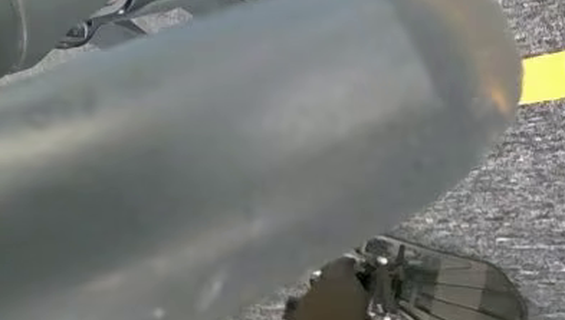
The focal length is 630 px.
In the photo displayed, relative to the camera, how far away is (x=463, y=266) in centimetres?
70.8

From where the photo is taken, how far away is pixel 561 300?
66.8cm

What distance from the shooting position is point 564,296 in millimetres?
667

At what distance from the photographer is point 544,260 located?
2.217 ft

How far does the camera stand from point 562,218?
0.667 m

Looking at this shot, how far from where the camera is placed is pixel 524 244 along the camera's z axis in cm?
68.6

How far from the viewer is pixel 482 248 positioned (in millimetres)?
708

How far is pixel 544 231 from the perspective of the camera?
26.58 inches
